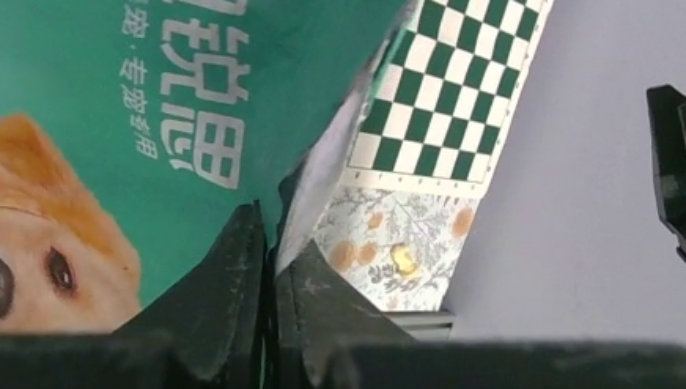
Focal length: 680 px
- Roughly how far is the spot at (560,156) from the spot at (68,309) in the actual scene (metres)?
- approximately 0.790 metres
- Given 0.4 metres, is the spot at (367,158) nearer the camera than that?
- no
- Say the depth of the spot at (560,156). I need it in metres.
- approximately 0.880 metres
